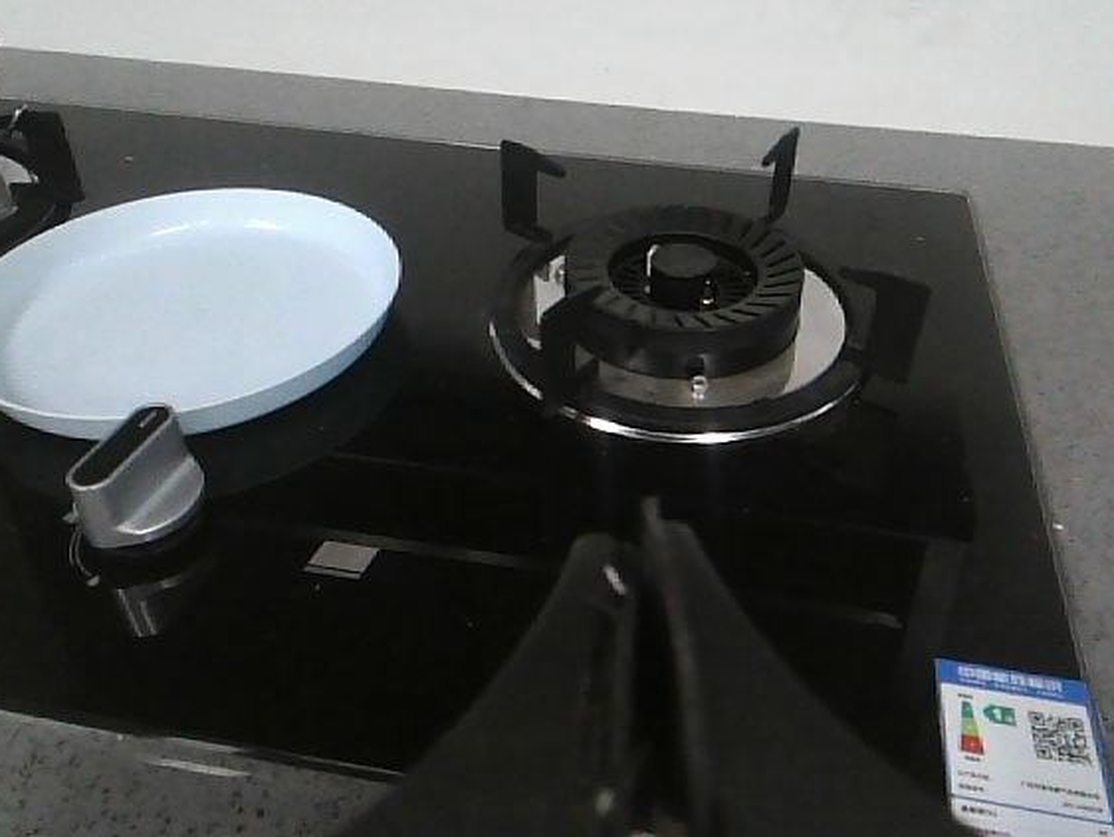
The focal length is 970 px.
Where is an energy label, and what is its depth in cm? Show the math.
Position in the image: (1019, 740)
Edges: (942, 747), (1103, 747)
Apparent size = 1103 - 942 = 161 px
True size ~ 4.7 cm
Distance = focal length * true size / apparent size = 970 * 4.7 / 161 = 28.3 cm
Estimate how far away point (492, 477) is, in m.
0.375
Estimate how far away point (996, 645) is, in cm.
31.7
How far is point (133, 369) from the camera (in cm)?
41.5
